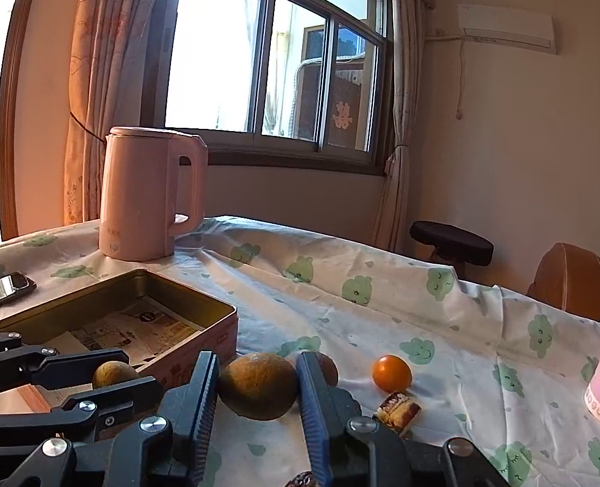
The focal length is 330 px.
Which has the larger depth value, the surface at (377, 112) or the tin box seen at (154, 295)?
The surface at (377, 112) is deeper.
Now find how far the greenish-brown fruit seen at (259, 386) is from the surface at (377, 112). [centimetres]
~247 centimetres
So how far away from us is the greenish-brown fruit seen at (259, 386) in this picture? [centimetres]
Close to 10 centimetres.
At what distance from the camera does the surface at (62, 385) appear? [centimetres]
13 centimetres, roughly.
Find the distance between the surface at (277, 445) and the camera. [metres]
Its depth is about 0.21 metres.
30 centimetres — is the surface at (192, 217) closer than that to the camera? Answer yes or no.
No.
